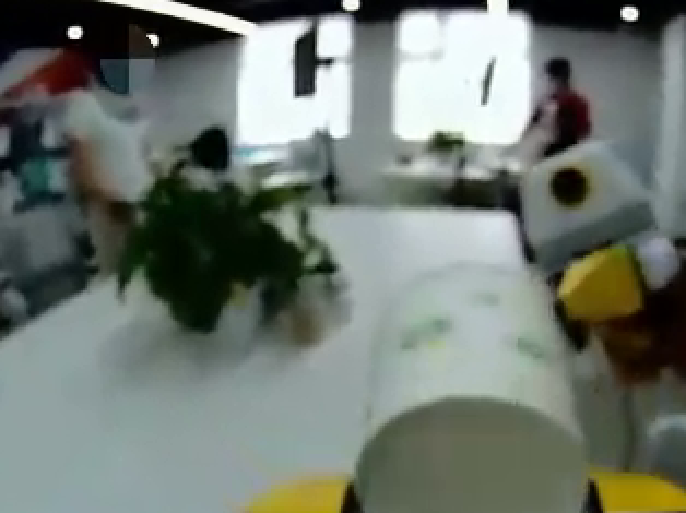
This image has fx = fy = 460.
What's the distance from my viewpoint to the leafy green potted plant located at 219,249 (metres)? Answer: 0.728 m
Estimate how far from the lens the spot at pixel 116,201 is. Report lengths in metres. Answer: 1.465 m
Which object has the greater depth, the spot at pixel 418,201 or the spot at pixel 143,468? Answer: The spot at pixel 418,201
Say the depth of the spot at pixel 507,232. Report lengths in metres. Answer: 1.552 m
